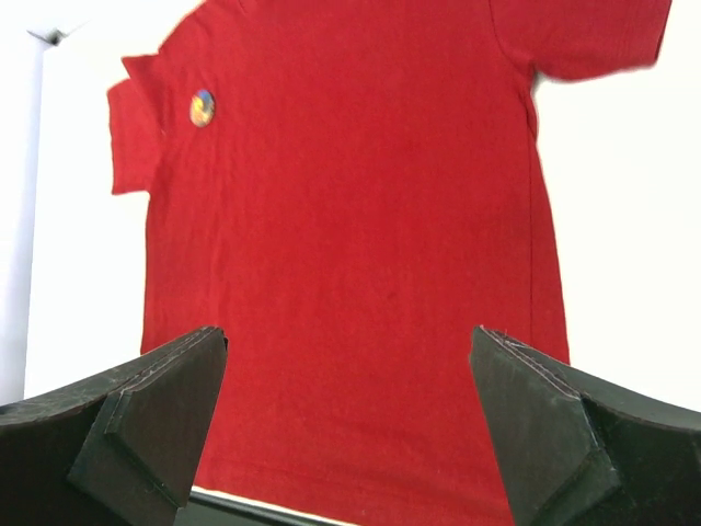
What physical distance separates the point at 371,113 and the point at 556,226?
202 mm

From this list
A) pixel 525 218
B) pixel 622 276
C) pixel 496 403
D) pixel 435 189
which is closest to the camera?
pixel 496 403

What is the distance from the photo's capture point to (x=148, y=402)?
95 millimetres

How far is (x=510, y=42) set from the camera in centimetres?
35.6

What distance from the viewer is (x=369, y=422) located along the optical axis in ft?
1.265

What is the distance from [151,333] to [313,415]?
264 mm

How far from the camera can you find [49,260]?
0.701 meters

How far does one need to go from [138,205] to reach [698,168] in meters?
0.610

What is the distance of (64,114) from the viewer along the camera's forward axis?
729 mm

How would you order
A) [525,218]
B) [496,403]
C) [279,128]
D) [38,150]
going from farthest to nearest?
1. [38,150]
2. [279,128]
3. [525,218]
4. [496,403]

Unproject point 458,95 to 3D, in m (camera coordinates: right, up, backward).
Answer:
(0.096, 0.145, -0.375)

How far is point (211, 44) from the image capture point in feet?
1.814

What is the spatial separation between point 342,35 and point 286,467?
0.443 m

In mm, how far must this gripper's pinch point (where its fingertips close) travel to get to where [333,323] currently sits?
270

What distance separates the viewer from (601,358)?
30.3 cm

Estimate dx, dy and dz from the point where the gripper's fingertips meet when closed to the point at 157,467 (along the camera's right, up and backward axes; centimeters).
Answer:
(-4.2, -2.9, 5.0)

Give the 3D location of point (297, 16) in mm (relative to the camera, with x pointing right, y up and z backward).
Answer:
(-57, 276, -482)

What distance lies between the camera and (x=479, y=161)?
360 mm

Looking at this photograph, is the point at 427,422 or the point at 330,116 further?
the point at 330,116

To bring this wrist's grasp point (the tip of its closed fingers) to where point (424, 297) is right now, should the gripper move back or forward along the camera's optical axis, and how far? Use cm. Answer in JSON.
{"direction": "forward", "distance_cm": 22.3}

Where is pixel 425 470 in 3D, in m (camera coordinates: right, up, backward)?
(0.064, -0.173, -0.355)

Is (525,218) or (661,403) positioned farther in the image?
(525,218)

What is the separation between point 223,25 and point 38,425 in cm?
59.0

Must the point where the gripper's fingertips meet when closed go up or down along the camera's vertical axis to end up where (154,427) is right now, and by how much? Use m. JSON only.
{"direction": "down", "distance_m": 0.020}

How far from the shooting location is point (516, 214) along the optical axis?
34.1cm

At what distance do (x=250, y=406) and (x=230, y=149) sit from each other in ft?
0.968

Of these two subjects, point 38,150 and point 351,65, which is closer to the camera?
point 351,65
